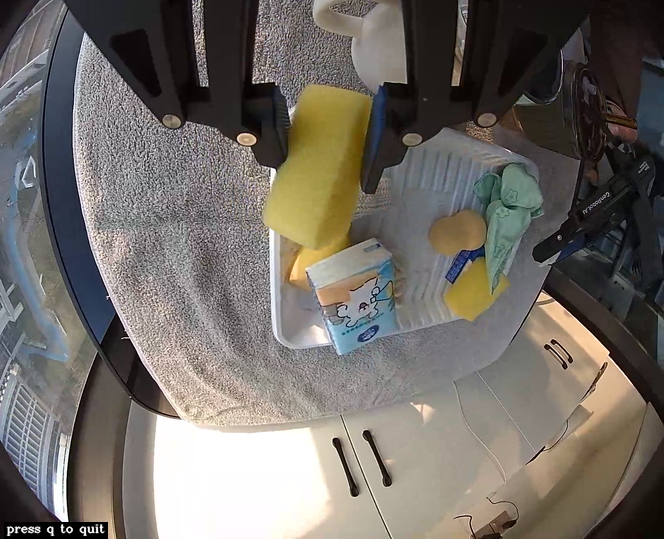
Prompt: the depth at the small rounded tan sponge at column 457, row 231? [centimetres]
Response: approximately 20.9 centimetres

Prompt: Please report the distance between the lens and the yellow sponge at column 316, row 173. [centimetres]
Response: approximately 9.5 centimetres

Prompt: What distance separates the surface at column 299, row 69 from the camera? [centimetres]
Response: approximately 13.9 centimetres

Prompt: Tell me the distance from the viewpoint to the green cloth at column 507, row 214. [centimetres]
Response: approximately 18.3 centimetres

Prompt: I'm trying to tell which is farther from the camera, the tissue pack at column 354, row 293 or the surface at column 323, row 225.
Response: the tissue pack at column 354, row 293

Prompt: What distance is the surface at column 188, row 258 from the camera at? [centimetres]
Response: approximately 17.8 centimetres

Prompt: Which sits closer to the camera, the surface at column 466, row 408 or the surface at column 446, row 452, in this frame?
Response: the surface at column 446, row 452

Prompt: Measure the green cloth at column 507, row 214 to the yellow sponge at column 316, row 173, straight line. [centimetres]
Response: approximately 18.3 centimetres

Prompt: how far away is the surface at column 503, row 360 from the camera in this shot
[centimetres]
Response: approximately 56.9 centimetres

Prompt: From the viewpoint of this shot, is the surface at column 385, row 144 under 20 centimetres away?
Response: yes

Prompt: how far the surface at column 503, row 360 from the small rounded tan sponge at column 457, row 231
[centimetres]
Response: approximately 62.9 centimetres

